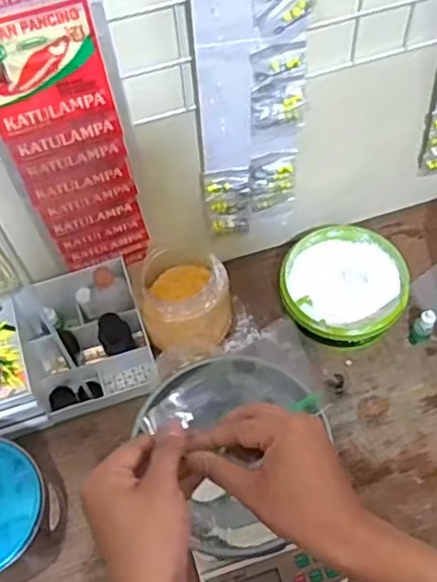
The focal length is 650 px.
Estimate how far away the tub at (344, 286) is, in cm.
84.0
